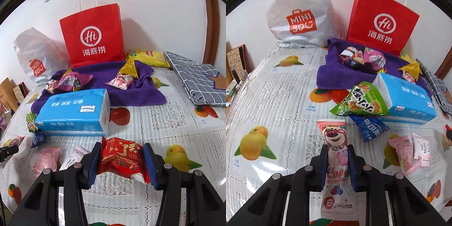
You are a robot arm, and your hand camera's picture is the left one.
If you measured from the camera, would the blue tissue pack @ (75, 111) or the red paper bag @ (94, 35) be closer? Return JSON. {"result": "blue tissue pack"}
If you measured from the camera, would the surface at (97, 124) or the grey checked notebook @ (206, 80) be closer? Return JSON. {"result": "surface at (97, 124)"}
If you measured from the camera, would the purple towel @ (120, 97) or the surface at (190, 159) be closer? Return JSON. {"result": "surface at (190, 159)"}
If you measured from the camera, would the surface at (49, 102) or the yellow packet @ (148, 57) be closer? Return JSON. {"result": "surface at (49, 102)"}
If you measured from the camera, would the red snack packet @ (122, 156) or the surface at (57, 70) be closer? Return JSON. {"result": "red snack packet @ (122, 156)"}
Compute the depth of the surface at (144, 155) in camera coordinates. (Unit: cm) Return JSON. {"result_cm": 9.9}
